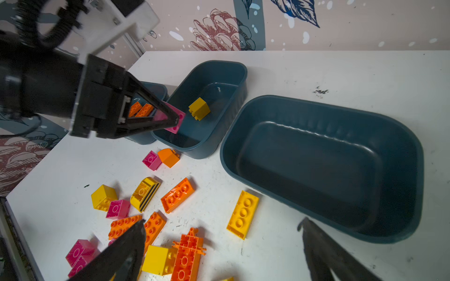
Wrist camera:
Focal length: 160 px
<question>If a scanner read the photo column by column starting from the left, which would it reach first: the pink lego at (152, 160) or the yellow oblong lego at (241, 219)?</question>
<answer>the pink lego</answer>
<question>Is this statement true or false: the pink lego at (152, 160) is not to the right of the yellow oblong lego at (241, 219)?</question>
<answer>true</answer>
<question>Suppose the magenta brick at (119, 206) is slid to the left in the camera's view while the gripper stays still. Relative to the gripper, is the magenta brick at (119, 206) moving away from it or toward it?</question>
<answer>away from it</answer>
